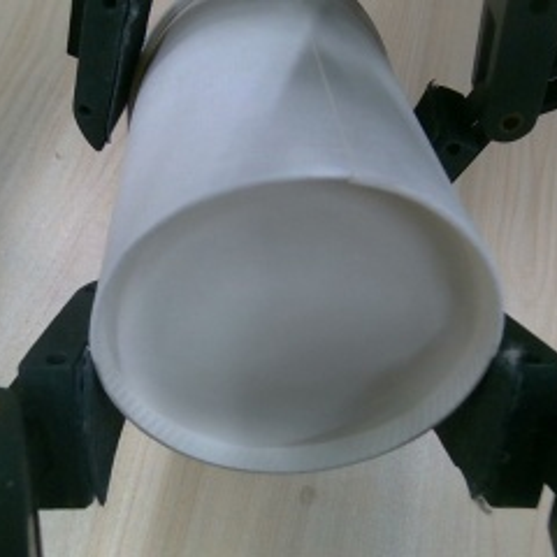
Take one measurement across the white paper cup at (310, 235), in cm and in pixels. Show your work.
Actual size ≈ 4.7 cm
Opposite edges: (110, 235), (476, 235)
Size in the image = 476 − 110 = 366 px
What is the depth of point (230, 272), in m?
0.067
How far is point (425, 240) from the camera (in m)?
0.065
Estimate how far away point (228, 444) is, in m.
0.082
